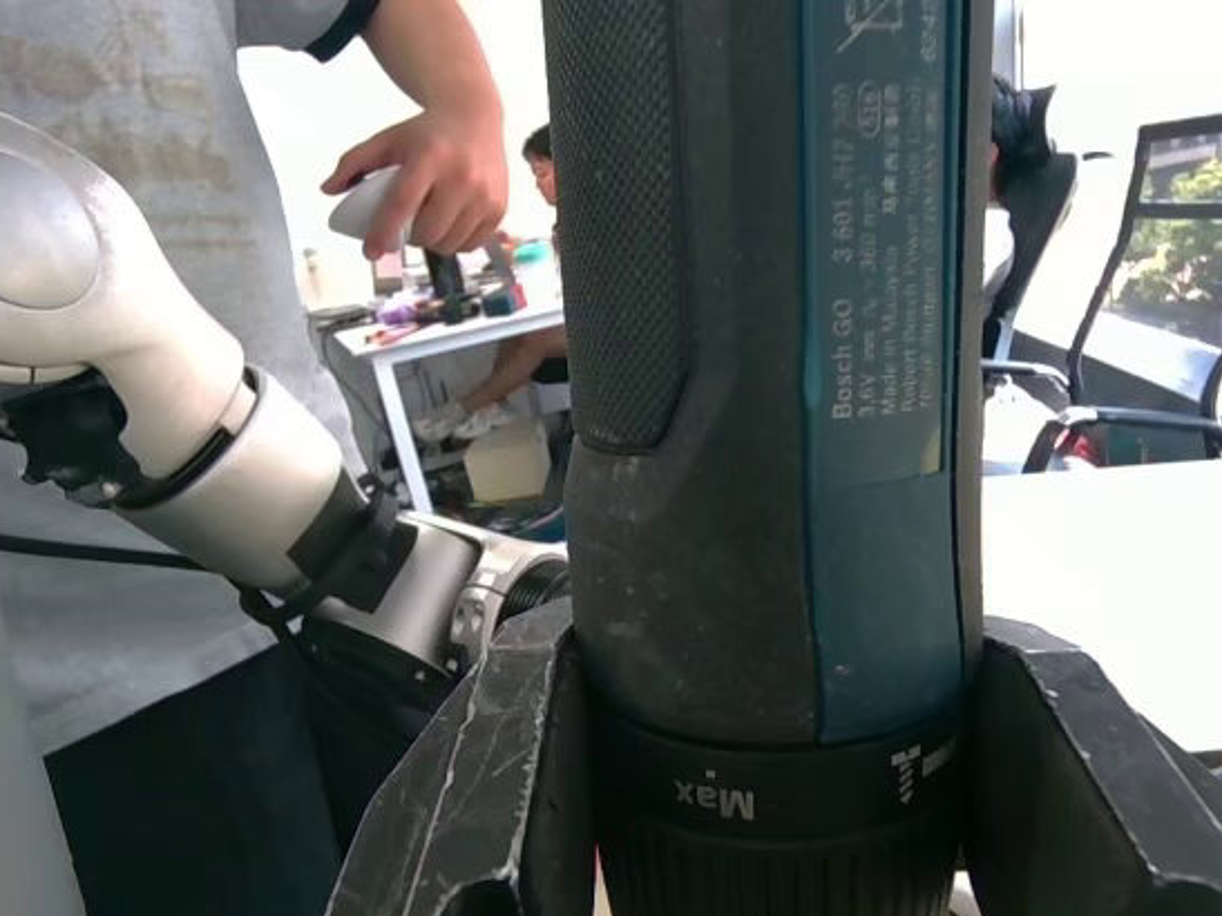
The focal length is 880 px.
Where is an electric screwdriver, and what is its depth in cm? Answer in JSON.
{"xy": [774, 166], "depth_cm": 6.1}
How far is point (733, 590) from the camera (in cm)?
6.9
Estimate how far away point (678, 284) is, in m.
0.064
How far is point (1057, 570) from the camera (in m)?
0.513
